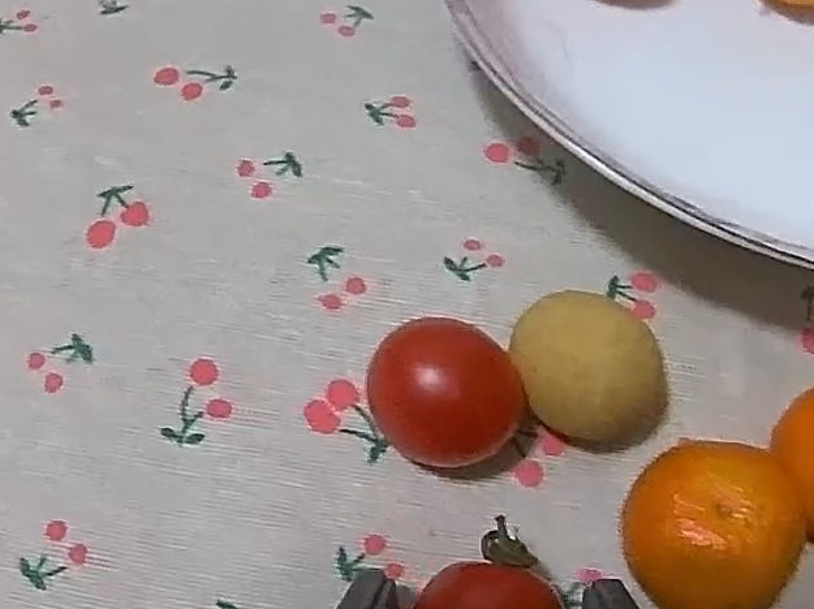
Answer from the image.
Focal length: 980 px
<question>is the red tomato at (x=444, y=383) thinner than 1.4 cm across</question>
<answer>nope</answer>
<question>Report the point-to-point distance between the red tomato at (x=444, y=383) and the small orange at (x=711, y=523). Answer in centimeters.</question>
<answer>around 5.4 cm</answer>
